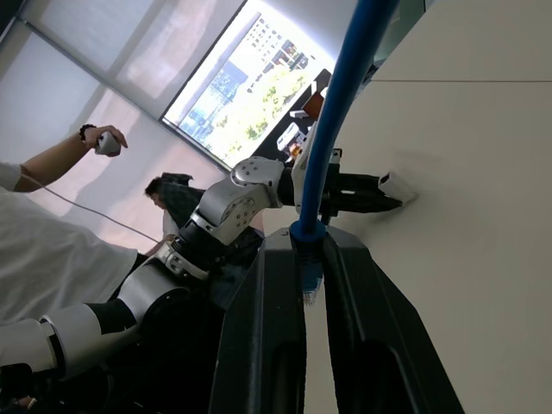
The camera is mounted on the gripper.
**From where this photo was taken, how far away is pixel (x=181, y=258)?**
37.7 cm or so.

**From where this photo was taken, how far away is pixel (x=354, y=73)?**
6.2 cm or so.

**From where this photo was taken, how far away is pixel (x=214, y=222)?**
36.9 cm or so.

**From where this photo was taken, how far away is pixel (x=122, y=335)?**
34.0 cm or so.

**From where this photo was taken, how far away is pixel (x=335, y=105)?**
6.6 cm or so.

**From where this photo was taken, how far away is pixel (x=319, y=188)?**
8.4 cm or so.

